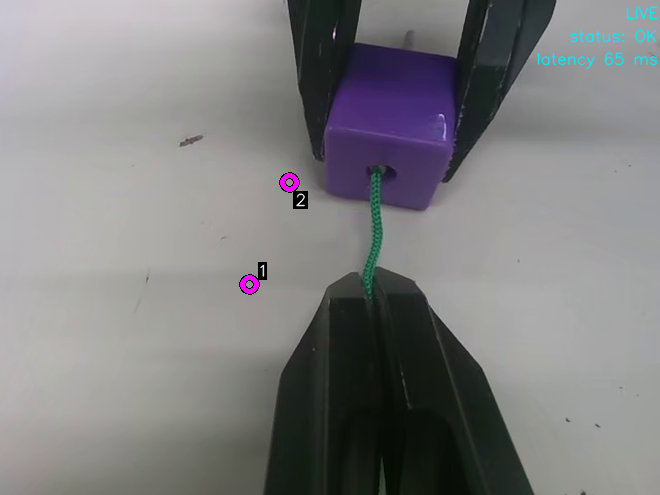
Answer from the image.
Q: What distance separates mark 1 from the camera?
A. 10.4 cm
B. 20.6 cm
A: A. 10.4 cm
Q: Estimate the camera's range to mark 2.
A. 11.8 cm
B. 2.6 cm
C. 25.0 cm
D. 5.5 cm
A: A. 11.8 cm
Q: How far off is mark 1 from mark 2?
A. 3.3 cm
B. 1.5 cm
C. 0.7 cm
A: A. 3.3 cm
